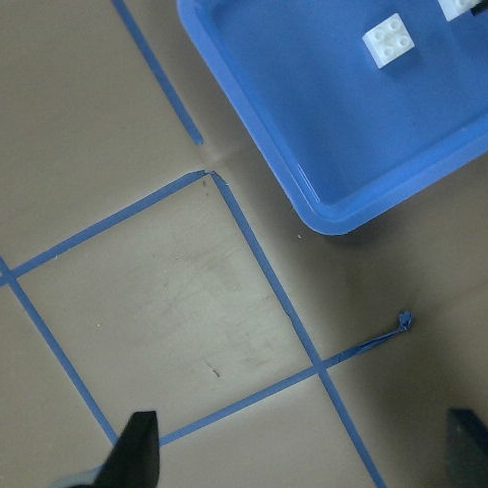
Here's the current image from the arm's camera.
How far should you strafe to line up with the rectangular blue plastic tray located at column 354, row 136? 2.7 in to the right
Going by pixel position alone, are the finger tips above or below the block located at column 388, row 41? below
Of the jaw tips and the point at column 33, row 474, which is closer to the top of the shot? the jaw tips
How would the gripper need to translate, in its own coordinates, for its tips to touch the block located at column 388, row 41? 3.7 in to the right, 8.2 in up, 11.3 in forward
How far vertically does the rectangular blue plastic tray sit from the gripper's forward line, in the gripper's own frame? 5.1 in up
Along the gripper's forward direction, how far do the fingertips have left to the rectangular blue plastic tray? 12.3 in
